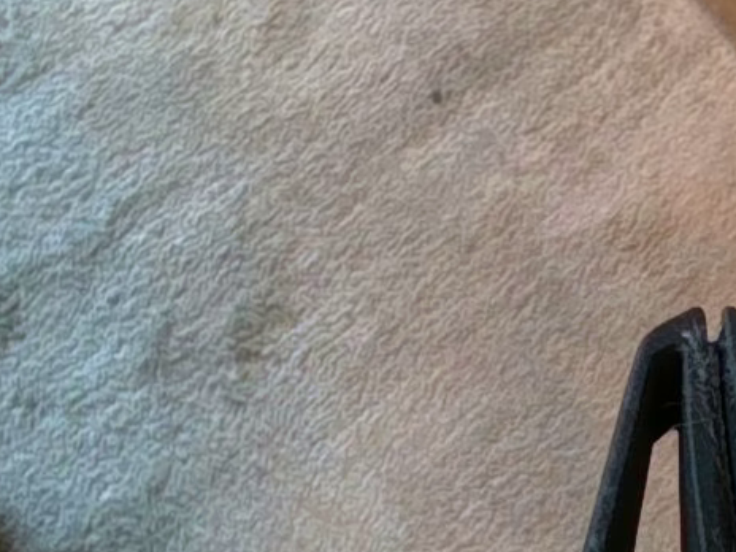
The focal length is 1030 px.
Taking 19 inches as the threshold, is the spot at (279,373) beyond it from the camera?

yes

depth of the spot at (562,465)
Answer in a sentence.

Relative to the camera, the spot at (562,465) sits at a depth of 25.8 inches.

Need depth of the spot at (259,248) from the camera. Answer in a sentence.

Relative to the camera, the spot at (259,248) sits at a depth of 28.8 inches.

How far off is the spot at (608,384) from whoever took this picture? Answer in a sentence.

The camera sees the spot at (608,384) at a depth of 25.9 inches.

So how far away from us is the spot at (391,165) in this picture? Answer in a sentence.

From the lens, the spot at (391,165) is about 28.7 inches away.

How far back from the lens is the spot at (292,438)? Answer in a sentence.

As far as I can tell, the spot at (292,438) is 27.3 inches from the camera.

